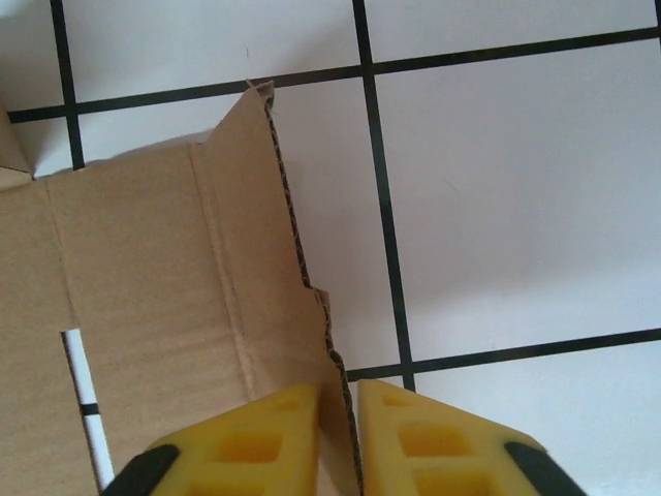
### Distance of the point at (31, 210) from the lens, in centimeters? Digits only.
13.5

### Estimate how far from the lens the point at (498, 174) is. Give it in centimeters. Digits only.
13.5

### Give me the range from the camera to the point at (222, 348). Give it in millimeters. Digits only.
135

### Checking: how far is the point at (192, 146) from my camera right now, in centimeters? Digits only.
13.5

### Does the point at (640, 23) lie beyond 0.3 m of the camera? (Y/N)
N

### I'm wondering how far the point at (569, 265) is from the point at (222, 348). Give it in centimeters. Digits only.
11.9

